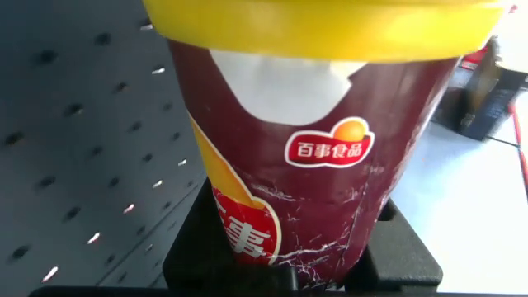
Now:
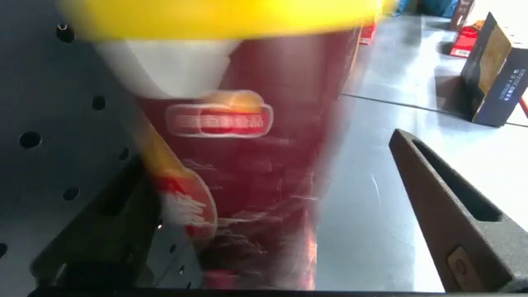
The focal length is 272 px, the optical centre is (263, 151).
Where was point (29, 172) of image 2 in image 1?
[73, 129]
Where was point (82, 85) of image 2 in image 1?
[112, 73]
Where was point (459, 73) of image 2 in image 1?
[462, 86]
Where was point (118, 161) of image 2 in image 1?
[132, 129]
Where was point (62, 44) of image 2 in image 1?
[102, 45]
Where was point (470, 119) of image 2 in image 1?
[460, 131]
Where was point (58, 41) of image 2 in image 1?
[100, 43]
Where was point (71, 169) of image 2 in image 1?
[99, 131]
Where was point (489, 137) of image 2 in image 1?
[473, 150]
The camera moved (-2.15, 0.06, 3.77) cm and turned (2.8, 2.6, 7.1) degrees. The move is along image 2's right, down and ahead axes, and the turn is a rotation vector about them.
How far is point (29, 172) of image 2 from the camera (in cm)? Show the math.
Match in image 1: (73, 129)
Lens distortion: small
Corrected for the turn = (73, 129) rotated by (-2.8, -2.6, -7.1) degrees = (54, 167)
Disparity in x = 54 - 29 = 25 px
Pixels from centre = 54 - 263 = -209 px
Depth = (focal length × move right - pixels from centre × move ahead) / disparity = (272 × (-2.15) - (-209) × 3.77) / 25 = (-584.8 - (-787.93)) / 25 = 203.13 / 25 = 8.1 cm
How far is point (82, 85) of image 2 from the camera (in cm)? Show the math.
Match in image 1: (112, 73)
Lens distortion: small
Corrected for the turn = (112, 73) rotated by (-2.8, -2.6, -7.1) degrees = (89, 105)
Disparity in y = 105 - 85 = 20 px
Pixels from centre = 105 - 151 = -46 px
Depth = (focal length × move down - pixels from centre × move ahead) / disparity = (272 × 0.06 - (-46) × 3.77) / 20 = (16.32 - (-173.42)) / 20 = 189.74 / 20 = 9.5 cm
